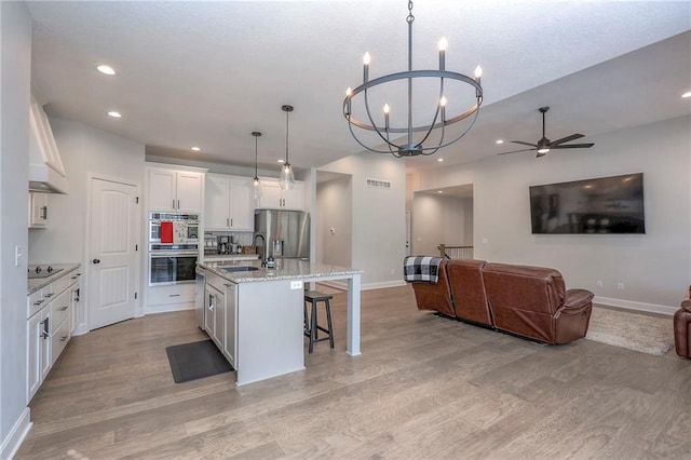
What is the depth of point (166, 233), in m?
5.18
